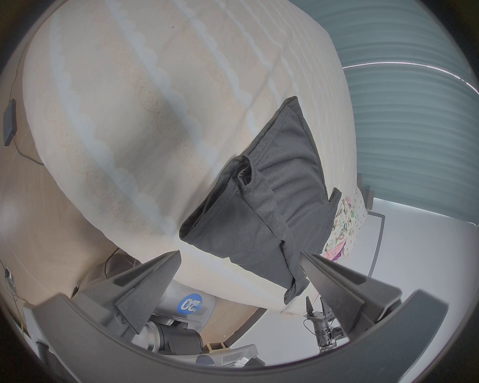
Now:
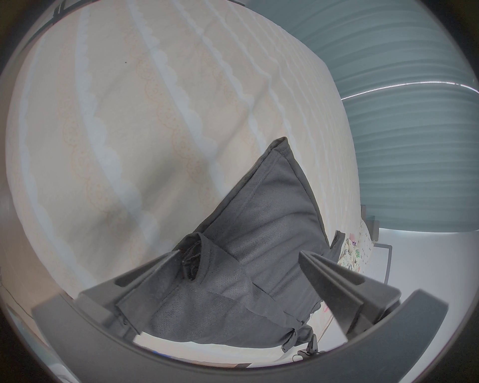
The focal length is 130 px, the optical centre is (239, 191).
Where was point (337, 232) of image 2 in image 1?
[335, 189]
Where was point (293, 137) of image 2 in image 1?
[300, 97]
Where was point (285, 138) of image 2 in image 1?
[295, 97]
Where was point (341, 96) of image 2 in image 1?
[343, 65]
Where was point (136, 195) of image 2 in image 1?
[198, 127]
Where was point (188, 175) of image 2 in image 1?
[233, 116]
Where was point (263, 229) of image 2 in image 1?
[281, 165]
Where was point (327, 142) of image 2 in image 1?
[328, 106]
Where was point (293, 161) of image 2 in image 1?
[301, 116]
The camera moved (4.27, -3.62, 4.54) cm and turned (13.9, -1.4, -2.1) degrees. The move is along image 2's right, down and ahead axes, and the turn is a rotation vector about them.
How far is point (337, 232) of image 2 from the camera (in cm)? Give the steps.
Match in image 1: (335, 189)
Lens distortion: too large to triangulate
Depth by eye ≈ 38.3 cm
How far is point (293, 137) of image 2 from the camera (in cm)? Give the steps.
Match in image 1: (300, 97)
Lens distortion: too large to triangulate
Depth by eye ≈ 20.1 cm
